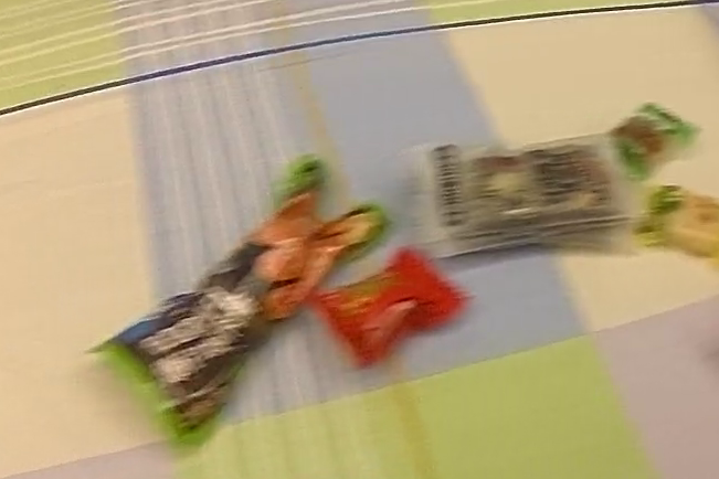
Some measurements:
Of the red pack located at (391, 301) and the long dark-green pack located at (256, 294), how many sit further left in the photo than the long dark-green pack located at (256, 294): none or one?
=> none
Slicing the image top to bottom at a point between the long dark-green pack located at (256, 294) and the red pack located at (391, 301), would the red pack located at (391, 301) be in the right or left half?
=> right
Pushed sideways the long way to the frame's border, which border does the silver-black pack located at (521, 194) hit, left or right?
=> left
Someone sees this photo reflected in a mirror. Which half, left or right, should they look at to find the silver-black pack located at (521, 194)?
=> left
